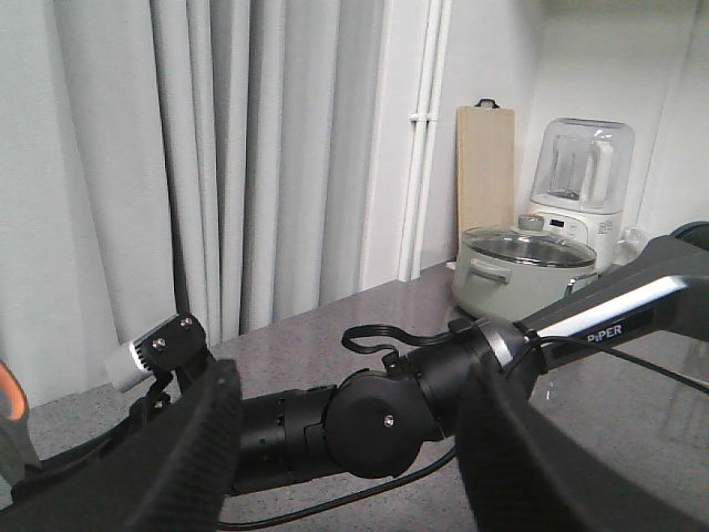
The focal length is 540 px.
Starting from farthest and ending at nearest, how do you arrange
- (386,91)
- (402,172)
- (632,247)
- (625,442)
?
(632,247) → (402,172) → (386,91) → (625,442)

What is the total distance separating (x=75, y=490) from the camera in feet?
0.221

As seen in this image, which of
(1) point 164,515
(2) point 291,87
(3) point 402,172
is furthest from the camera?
(3) point 402,172

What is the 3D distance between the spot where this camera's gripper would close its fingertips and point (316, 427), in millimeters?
220

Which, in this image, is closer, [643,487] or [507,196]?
[643,487]

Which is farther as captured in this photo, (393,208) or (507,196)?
(507,196)

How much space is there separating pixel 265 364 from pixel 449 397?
19.41 inches

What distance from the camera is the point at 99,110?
0.649 metres

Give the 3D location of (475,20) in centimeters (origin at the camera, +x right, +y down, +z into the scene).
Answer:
(25.6, -47.4, 116.9)

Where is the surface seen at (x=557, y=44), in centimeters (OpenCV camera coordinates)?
(52.1, -51.2, 141.6)

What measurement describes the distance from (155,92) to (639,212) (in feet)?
3.774

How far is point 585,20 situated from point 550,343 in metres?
1.285

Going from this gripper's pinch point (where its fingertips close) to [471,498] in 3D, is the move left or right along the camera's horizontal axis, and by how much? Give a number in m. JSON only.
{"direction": "right", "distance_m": 0.023}

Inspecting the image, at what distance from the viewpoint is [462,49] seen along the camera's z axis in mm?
1160

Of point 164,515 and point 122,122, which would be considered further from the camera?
point 122,122

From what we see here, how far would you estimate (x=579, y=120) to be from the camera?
1.306 meters

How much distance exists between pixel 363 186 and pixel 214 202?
34.2 cm

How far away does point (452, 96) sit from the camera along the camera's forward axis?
3.867 feet

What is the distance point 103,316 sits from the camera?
0.678 meters

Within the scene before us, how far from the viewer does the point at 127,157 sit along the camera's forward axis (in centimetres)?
68.8

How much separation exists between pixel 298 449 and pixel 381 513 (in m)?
0.250

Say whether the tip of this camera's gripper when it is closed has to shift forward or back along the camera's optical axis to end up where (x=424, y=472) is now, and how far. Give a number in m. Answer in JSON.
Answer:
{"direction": "forward", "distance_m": 0.211}

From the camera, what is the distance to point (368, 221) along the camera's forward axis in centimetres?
107.6

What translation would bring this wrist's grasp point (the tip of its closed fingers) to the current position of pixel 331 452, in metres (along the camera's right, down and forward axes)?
(-0.013, 0.087, 0.198)

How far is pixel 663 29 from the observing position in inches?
49.37

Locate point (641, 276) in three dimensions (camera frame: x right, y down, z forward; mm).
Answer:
(177, 20, 340)

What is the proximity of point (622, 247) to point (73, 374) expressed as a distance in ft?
3.962
